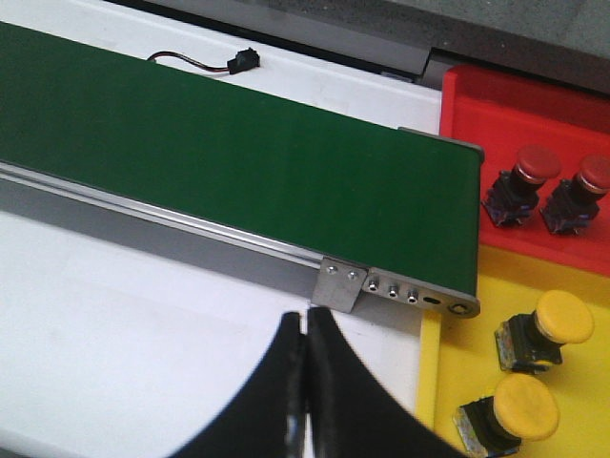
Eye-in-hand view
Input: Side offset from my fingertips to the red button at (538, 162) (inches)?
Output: right 7.8
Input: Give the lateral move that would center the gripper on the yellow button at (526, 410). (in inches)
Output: right 5.1
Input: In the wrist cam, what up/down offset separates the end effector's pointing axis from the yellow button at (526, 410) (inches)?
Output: down 5.1
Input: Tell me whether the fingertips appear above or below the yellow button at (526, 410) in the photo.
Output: above
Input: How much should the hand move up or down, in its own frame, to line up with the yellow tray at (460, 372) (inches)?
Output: down 6.6
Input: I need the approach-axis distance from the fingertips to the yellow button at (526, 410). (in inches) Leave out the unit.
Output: 4.7
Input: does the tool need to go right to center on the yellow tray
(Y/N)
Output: Y
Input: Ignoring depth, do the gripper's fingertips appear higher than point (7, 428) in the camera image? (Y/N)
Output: Y
